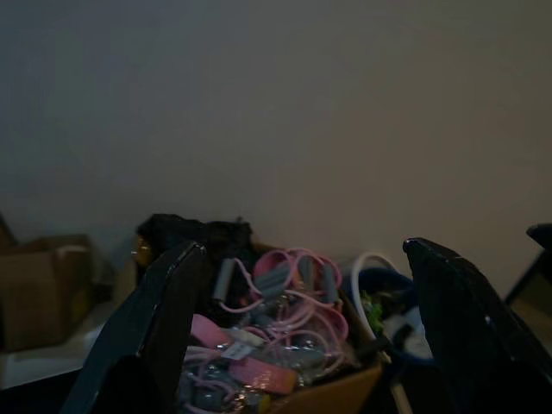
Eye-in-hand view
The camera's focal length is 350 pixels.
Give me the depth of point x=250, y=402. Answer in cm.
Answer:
It's roughly 60.5 centimetres from the lens.
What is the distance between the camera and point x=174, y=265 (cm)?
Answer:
Close to 8.9 centimetres.
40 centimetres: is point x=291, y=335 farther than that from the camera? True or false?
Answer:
True
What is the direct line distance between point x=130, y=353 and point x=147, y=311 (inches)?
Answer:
Somewhere around 0.3 inches.
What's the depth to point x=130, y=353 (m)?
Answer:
Roughly 0.066 metres.
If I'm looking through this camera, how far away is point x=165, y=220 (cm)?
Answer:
The depth is 83.5 centimetres.
